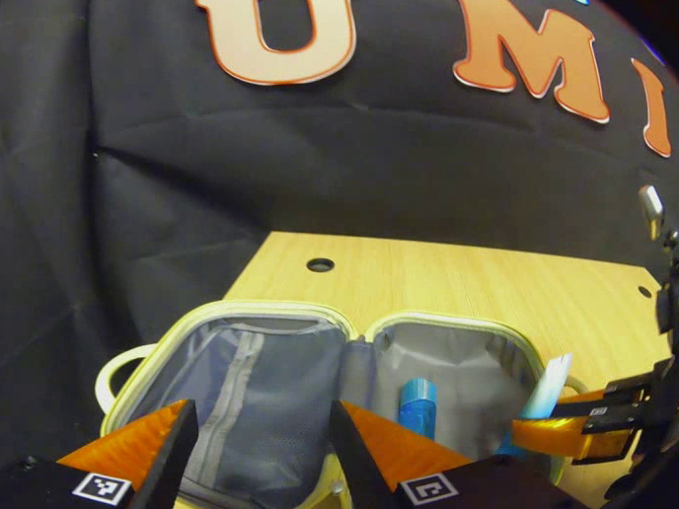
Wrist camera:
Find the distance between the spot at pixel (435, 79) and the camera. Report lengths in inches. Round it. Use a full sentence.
The z-distance from the camera to the spot at pixel (435, 79) is 18 in.

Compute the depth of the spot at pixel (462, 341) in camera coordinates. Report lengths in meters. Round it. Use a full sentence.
The z-distance from the camera to the spot at pixel (462, 341) is 0.38 m.

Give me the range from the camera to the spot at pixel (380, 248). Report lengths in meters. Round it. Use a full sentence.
Relative to the camera, the spot at pixel (380, 248) sits at a depth of 0.67 m.

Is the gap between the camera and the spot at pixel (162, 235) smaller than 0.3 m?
No.

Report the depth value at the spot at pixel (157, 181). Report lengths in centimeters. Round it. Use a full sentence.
The spot at pixel (157, 181) lies at roughly 60 cm from the camera.

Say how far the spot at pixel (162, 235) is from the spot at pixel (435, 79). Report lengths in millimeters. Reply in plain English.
Straight-line distance, the spot at pixel (162, 235) to the spot at pixel (435, 79): 697 mm.

